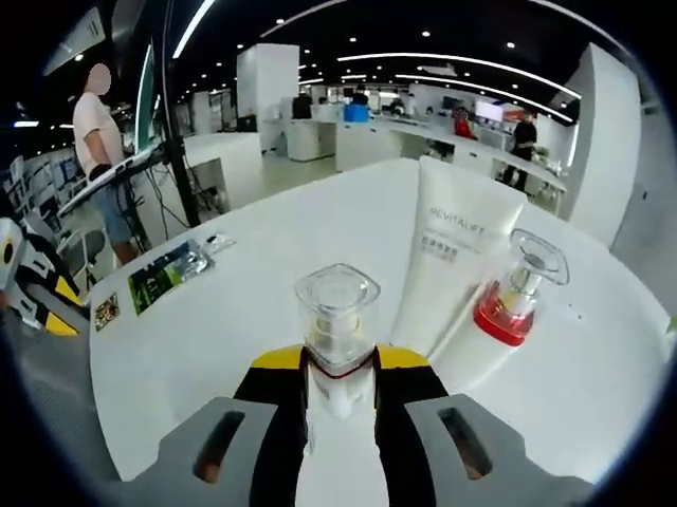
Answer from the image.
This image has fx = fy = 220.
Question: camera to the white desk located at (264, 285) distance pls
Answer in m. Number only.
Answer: 0.282

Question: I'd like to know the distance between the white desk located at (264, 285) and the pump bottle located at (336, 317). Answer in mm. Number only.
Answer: 227

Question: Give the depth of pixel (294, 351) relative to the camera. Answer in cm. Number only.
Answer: 9.5

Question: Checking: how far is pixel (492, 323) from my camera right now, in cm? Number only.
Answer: 9.1

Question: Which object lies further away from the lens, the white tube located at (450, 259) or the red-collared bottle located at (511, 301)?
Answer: white tube

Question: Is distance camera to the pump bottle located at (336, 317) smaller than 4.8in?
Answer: yes

